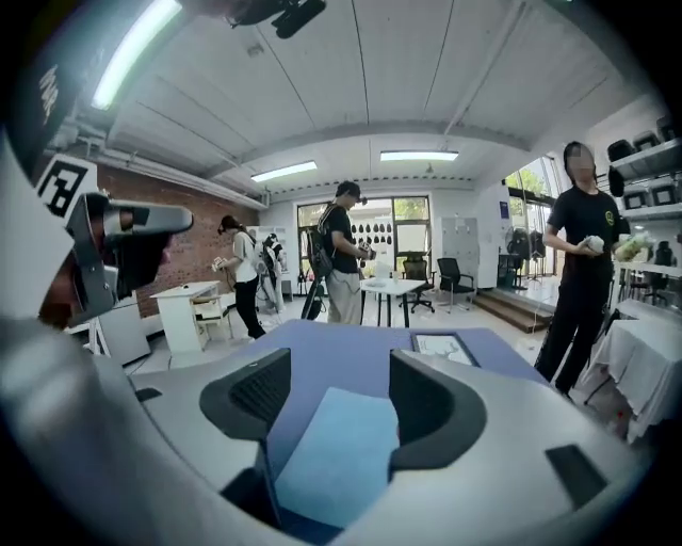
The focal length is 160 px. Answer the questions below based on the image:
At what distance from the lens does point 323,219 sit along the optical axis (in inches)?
50.32

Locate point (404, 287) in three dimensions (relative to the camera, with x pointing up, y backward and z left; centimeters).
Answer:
(-16.2, -152.9, -63.8)

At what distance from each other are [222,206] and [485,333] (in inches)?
177.82

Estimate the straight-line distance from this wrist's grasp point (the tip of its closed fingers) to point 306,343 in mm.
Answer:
441

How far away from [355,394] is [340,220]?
1.135m

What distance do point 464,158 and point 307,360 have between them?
390.7 cm

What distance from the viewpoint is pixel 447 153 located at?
1.773 metres

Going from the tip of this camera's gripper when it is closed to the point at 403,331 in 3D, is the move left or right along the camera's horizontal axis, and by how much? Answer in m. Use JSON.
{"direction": "right", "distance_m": 0.236}

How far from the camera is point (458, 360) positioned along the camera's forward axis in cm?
32.4

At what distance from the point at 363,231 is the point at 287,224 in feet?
6.958

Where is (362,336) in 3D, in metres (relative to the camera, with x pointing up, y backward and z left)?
(-0.226, -0.531, -0.079)

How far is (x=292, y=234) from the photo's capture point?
431.3 centimetres

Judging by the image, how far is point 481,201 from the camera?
10.484 ft

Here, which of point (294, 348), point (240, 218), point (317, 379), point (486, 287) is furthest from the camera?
point (240, 218)

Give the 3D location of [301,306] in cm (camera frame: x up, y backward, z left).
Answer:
(-79.3, -349.7, 86.5)

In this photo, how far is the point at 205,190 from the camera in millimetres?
2498

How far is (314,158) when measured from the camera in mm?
2630

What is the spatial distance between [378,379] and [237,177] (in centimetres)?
417.0

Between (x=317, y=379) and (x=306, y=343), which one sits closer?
(x=317, y=379)

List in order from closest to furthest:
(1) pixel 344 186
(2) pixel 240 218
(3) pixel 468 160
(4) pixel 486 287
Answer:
1. (1) pixel 344 186
2. (3) pixel 468 160
3. (4) pixel 486 287
4. (2) pixel 240 218

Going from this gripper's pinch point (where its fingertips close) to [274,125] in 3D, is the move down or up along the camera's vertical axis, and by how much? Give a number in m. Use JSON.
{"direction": "up", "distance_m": 2.028}

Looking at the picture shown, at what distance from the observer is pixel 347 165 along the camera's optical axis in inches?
116.16

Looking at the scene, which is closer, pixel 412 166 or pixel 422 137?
pixel 422 137

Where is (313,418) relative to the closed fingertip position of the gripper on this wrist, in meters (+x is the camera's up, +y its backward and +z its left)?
(-0.206, -0.116, 0.039)

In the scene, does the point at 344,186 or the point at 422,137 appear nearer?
the point at 344,186

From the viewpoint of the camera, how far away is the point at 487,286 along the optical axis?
2.981 meters

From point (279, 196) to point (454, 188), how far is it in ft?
15.103
